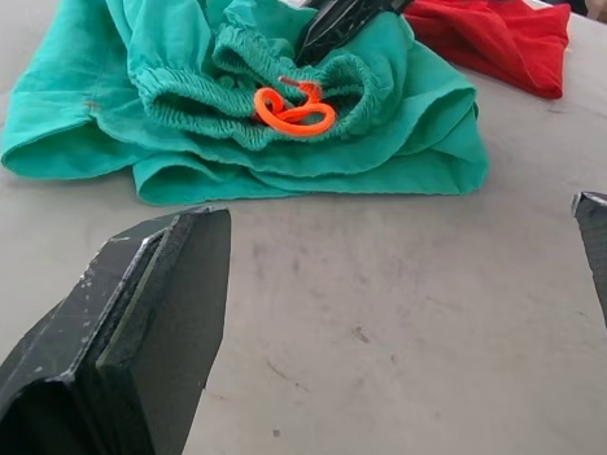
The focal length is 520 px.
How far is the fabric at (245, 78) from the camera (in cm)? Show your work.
True size ≈ 23.6 cm
Edges: (16, 86), (457, 71)
Size in the image = √((457 - 16)² + (86 - 71)²) = 441 px
Distance from the camera = focal length × true size / size in the image = 520 × 23.6 / 441 = 27.8 cm
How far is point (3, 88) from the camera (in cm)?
29.5
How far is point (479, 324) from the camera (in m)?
0.23
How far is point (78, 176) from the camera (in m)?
0.23
